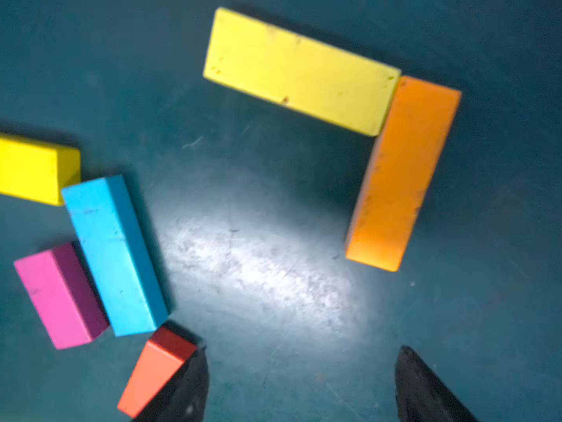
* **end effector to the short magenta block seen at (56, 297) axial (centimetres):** 6
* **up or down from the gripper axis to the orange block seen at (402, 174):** up
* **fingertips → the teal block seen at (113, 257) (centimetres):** 13
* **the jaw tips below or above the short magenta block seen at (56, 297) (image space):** below
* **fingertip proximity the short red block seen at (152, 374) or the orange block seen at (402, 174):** orange block
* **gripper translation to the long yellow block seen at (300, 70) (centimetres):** right by 0, up by 9, forward by 8
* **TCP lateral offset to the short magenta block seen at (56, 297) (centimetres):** left by 15
